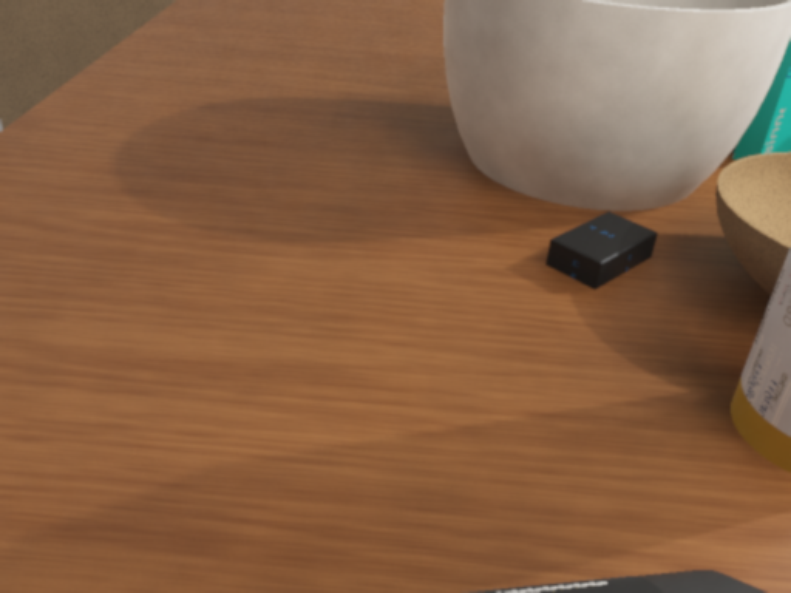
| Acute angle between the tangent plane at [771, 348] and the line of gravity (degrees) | 0 |
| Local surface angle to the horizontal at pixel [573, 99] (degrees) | 83 |
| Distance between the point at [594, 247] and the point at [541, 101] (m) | 0.091 |
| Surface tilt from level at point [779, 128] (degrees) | 90 |
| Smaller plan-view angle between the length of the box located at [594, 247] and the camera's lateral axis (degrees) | 44 |
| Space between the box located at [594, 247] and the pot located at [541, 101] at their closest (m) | 0.025 |
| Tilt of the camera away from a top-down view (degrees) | 57 |
